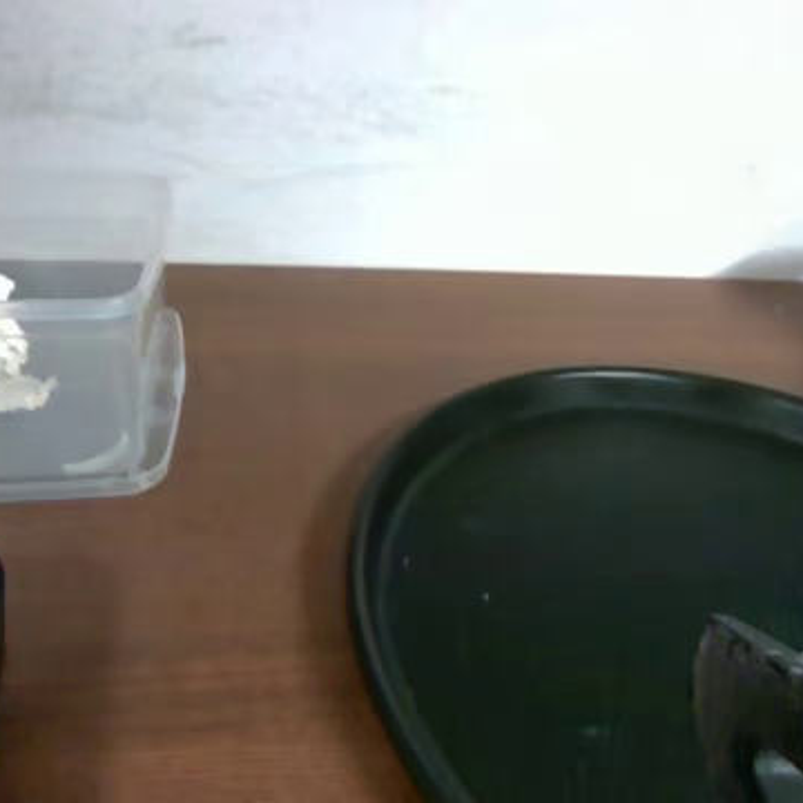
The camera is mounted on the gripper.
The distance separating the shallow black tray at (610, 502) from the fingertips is 32.3 cm.
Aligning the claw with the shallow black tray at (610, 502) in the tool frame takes 13.9 cm right and 14.5 cm down.
